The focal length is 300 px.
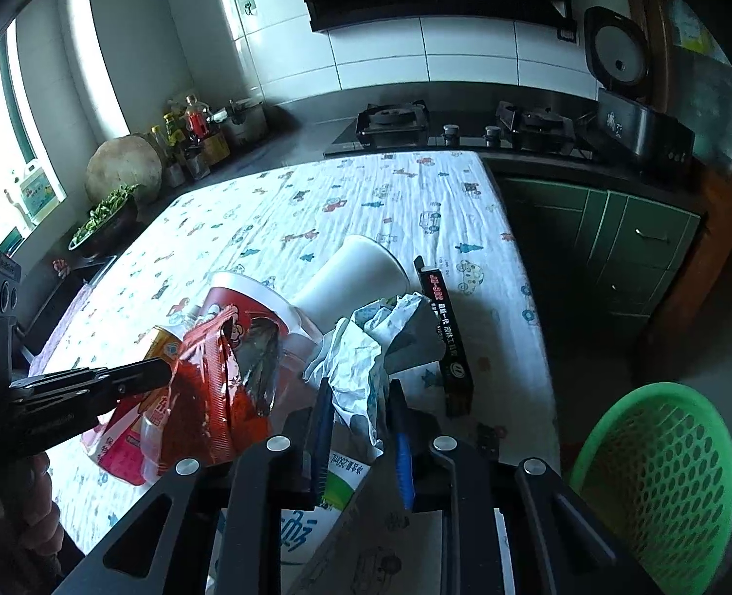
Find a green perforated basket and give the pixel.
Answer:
[660,488]

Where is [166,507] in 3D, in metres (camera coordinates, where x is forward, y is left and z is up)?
(0.046, 0.047, -0.049)

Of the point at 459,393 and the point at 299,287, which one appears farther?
the point at 299,287

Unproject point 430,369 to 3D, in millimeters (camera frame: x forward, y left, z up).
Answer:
(231, -52, -57)

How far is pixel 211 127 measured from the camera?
0.826 m

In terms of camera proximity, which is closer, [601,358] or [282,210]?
[282,210]

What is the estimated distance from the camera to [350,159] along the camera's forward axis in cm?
59.3

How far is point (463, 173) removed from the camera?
47.2 centimetres

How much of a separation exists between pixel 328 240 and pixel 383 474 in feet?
0.940

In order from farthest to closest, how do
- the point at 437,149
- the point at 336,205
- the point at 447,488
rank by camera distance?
the point at 437,149 → the point at 336,205 → the point at 447,488

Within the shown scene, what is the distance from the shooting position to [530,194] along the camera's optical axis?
0.583m

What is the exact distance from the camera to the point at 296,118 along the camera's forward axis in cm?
103.5

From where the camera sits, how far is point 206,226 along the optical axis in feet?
1.656

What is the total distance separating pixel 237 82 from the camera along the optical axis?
93.5cm

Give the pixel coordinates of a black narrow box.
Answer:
(448, 337)

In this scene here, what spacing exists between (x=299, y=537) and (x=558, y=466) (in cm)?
17.5

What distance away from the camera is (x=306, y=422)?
87mm

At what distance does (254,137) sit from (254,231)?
2.508ft

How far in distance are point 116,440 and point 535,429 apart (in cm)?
32.0
